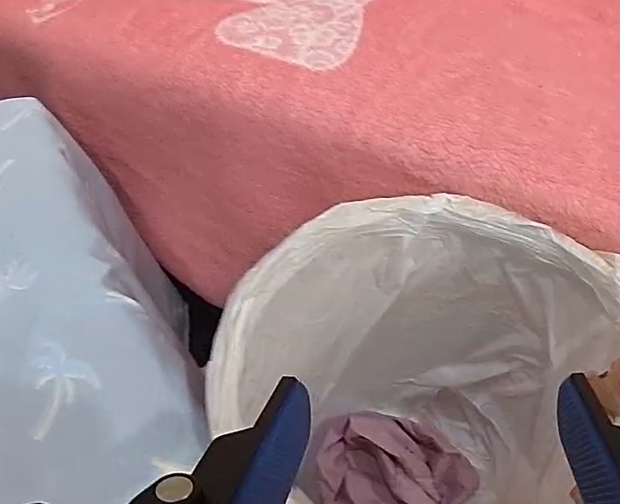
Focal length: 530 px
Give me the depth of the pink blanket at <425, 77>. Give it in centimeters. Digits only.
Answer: 34.0
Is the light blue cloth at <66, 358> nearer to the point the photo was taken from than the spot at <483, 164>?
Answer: yes
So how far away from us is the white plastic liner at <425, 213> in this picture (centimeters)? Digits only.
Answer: 28.7
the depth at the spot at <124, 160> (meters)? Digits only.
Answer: 0.427
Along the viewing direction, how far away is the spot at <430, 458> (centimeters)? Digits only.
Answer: 37.4
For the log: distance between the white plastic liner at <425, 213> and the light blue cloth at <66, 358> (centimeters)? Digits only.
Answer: 20.9
